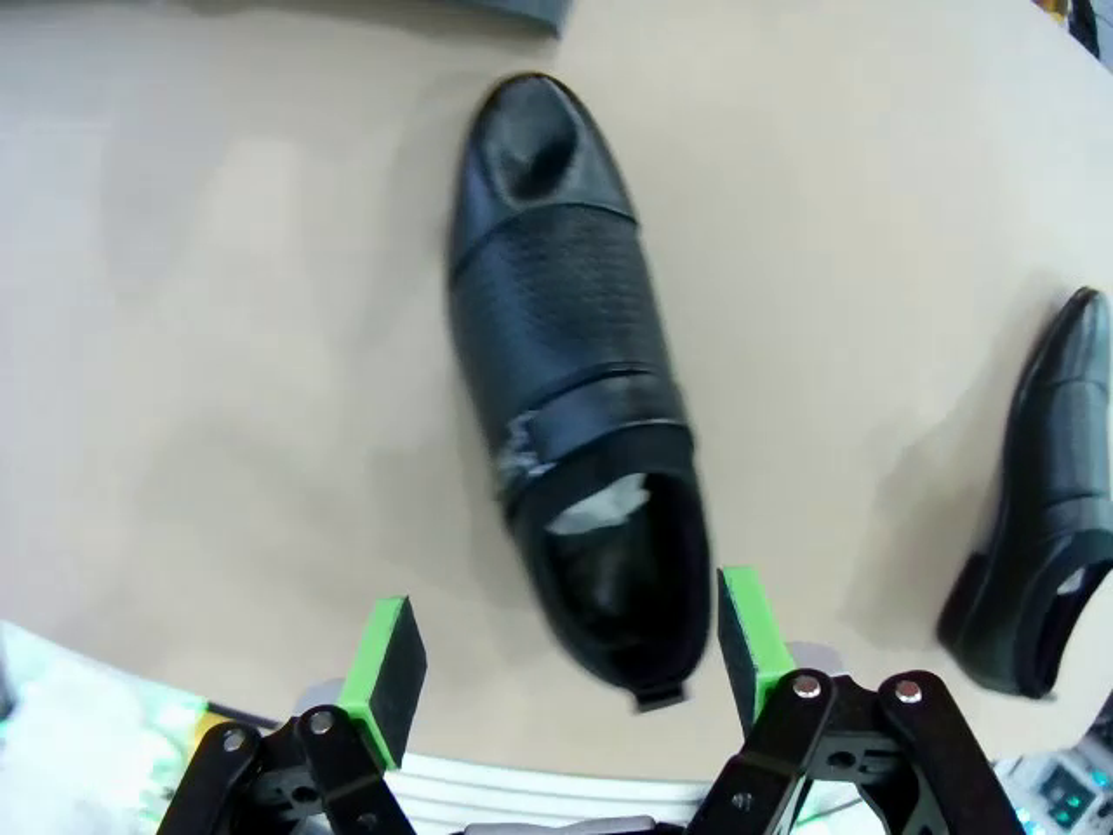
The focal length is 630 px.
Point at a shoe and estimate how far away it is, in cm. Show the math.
Pixel: (559, 334)
Opposite edges: (479, 419), (669, 369)
Size in pixels = √((669 − 479)² + (419 − 369)²) = 196 px
Actual size ≈ 7.9 cm
Distance = focal length × actual size / size in pixels = 630 × 7.9 / 196 = 25.4 cm
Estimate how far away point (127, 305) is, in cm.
26.5
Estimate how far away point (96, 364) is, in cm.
26.8
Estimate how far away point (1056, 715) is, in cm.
44.6
